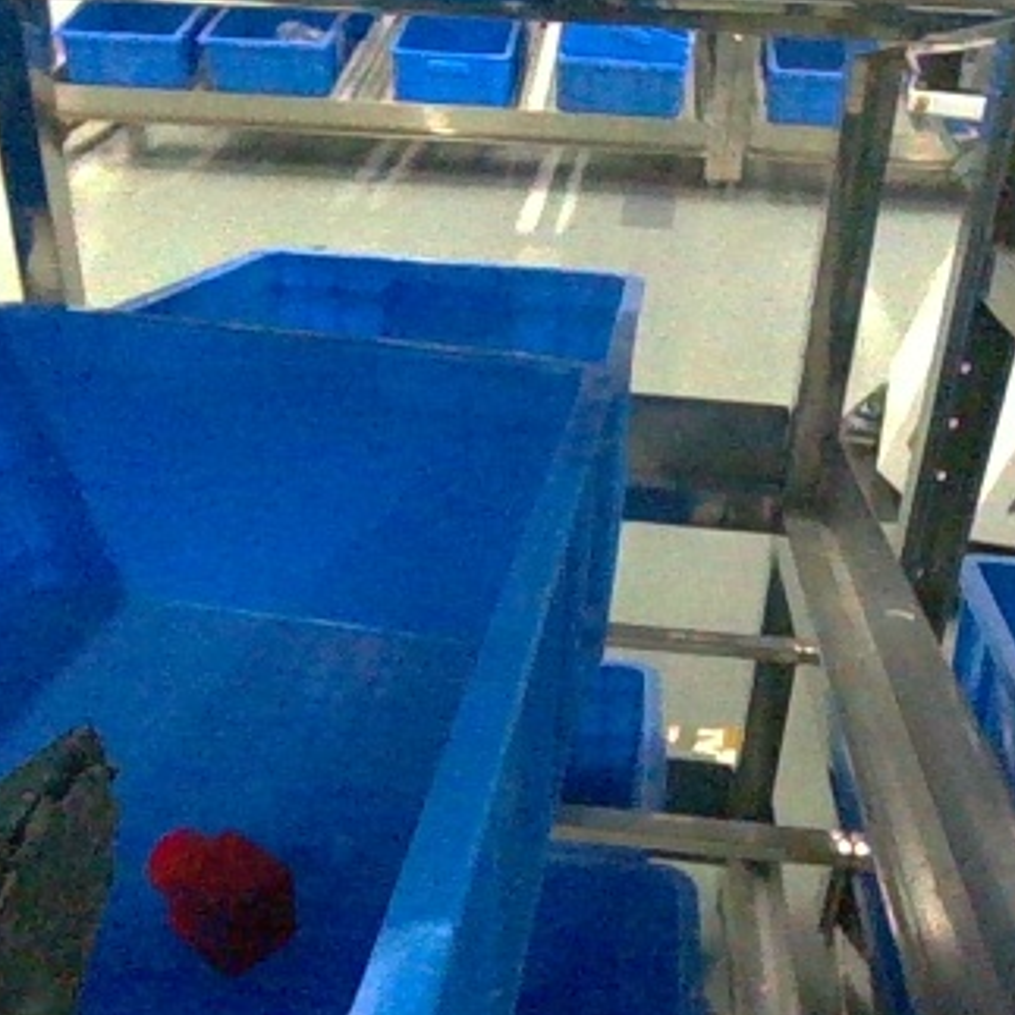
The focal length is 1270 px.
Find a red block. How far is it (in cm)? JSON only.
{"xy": [227, 890], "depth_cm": 44.8}
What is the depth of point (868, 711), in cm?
70.6
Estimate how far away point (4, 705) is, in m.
0.60
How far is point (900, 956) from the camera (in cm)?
53.9
